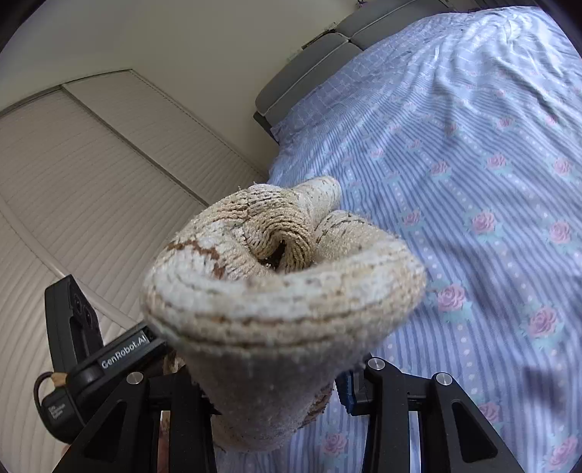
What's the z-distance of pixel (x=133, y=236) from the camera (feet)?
Approx. 3.0 ft.
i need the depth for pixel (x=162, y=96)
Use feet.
Approx. 5.7 ft.
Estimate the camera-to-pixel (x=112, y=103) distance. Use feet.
Approx. 4.0 ft.
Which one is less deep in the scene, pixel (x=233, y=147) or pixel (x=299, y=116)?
Pixel (x=299, y=116).
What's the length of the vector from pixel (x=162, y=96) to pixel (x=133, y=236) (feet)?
Approx. 5.5 ft.
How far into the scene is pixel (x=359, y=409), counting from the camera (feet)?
Approx. 0.2 ft.
